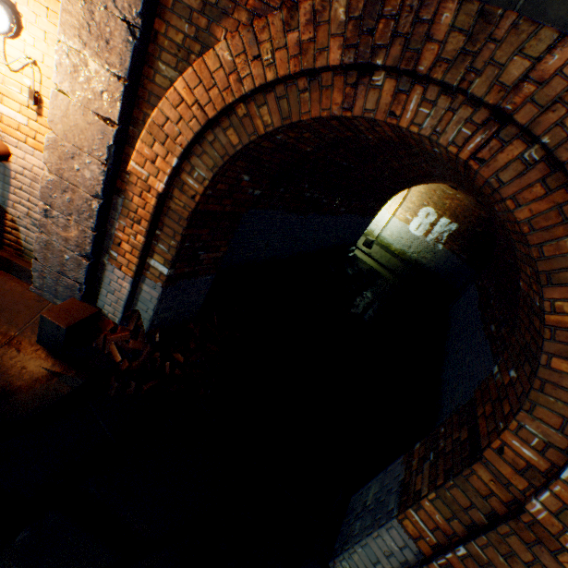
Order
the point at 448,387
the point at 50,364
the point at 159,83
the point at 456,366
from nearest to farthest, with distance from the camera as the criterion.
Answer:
the point at 159,83 < the point at 50,364 < the point at 448,387 < the point at 456,366

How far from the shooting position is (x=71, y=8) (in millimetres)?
2404

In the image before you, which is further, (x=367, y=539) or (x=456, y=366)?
(x=456, y=366)

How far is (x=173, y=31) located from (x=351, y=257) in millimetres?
11003

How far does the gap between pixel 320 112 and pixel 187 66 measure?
4.19ft

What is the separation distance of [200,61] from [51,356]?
3506 millimetres

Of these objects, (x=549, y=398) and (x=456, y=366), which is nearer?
(x=549, y=398)

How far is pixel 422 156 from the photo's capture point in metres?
6.86

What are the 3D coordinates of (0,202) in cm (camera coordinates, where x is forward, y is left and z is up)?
(348, 330, 95)

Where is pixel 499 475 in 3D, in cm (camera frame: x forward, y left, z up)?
(201, -147, -130)

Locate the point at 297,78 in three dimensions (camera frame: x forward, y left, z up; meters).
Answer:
(2.30, -0.11, 1.61)

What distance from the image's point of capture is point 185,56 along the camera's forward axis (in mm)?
2534

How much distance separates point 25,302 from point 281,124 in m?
3.73

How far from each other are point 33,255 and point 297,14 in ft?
13.0

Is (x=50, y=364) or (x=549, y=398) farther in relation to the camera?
(x=50, y=364)

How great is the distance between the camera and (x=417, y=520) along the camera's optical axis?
2.39m

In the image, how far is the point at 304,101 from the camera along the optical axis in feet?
7.68

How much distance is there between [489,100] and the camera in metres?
1.71

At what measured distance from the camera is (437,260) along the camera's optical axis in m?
15.6

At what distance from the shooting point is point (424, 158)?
7060 mm

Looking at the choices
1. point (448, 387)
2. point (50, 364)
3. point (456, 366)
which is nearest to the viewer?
point (50, 364)

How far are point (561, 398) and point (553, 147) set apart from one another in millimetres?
1459

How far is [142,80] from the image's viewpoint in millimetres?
2693
